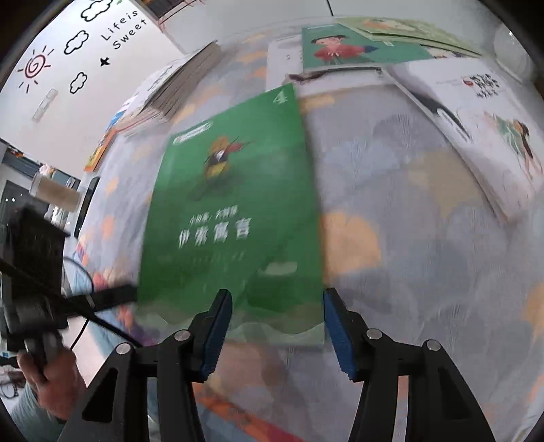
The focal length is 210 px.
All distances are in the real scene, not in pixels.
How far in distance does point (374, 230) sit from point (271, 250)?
6.7cm

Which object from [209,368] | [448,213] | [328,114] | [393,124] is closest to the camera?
[209,368]

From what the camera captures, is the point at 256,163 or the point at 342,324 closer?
the point at 342,324

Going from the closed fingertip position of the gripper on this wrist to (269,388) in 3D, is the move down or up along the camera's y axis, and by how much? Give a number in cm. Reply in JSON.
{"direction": "down", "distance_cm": 6.3}

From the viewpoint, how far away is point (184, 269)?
0.526 feet

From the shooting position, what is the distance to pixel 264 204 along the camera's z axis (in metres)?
0.149

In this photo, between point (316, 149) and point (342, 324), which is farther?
point (316, 149)

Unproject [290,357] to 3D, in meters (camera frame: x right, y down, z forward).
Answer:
(0.010, 0.073, 0.117)

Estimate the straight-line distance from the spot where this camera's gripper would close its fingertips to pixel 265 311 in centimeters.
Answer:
1.1

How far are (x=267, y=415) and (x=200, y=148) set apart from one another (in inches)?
9.78

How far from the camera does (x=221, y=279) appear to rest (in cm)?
14.6

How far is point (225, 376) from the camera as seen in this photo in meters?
0.128

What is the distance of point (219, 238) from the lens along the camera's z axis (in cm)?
15.6

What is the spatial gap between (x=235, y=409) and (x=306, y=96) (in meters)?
0.274

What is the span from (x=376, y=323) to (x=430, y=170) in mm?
109

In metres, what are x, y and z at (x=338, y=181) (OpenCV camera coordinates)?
(0.044, -0.040, 0.134)

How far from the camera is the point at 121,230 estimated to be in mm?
226

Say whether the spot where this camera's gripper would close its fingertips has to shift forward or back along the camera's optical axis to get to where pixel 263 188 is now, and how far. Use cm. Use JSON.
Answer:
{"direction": "forward", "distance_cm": 2.4}

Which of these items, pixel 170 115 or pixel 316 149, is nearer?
pixel 316 149

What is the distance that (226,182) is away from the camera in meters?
0.168

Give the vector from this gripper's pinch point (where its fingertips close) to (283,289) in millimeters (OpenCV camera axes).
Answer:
(5, -6, -1)

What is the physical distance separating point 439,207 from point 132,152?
16.46 inches

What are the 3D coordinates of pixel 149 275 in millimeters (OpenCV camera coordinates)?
(-119, 34, 175)

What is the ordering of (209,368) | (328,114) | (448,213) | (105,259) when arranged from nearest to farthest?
1. (209,368)
2. (448,213)
3. (328,114)
4. (105,259)

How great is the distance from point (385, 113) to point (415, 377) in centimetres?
17.9

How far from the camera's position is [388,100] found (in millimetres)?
134

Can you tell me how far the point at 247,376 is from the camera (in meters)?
0.123
